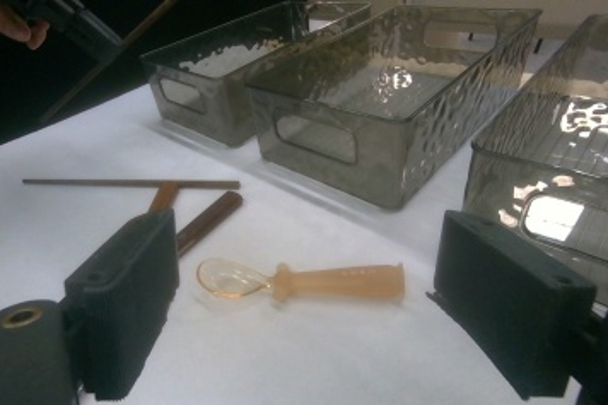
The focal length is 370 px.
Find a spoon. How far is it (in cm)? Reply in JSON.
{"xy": [229, 279], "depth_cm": 25.7}
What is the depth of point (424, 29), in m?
0.437
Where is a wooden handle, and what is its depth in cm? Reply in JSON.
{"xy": [374, 281], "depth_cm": 22.3}
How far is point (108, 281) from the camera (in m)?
0.065
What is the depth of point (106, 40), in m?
0.318
